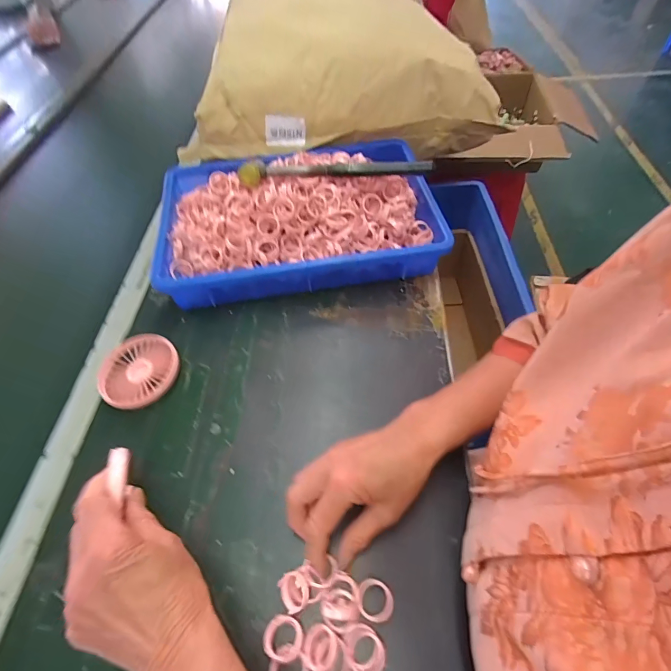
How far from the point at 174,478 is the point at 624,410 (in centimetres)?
36.7

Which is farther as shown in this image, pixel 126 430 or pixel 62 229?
pixel 62 229

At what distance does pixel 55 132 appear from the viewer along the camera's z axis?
133.1cm

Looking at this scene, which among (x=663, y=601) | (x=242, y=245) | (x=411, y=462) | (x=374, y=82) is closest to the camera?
(x=663, y=601)

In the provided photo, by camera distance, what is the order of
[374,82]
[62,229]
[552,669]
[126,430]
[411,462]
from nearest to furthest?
[552,669] < [411,462] < [126,430] < [374,82] < [62,229]

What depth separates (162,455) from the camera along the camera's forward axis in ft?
1.25

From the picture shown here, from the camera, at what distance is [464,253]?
891 millimetres

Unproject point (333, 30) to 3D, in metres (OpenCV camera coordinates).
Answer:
(-0.003, -0.482, 0.590)

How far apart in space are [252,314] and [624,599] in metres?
0.42

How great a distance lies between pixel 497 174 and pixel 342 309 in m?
0.75

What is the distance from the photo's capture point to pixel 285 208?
46.4 cm

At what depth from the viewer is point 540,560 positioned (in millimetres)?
195

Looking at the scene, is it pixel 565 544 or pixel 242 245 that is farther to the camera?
pixel 242 245

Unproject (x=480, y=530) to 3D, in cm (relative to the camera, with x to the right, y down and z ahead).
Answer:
(9.7, 13.1, 25.1)

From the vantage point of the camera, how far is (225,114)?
1.772 feet

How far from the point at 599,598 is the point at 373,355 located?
299 mm

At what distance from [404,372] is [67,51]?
5.641 feet

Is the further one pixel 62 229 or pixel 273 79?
pixel 62 229

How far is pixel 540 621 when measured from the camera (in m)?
0.18

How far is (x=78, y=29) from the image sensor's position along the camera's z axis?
1.30 meters

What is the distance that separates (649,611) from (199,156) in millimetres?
656

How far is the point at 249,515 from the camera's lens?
348 mm

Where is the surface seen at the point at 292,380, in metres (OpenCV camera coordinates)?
(-0.048, 0.051, 0.421)
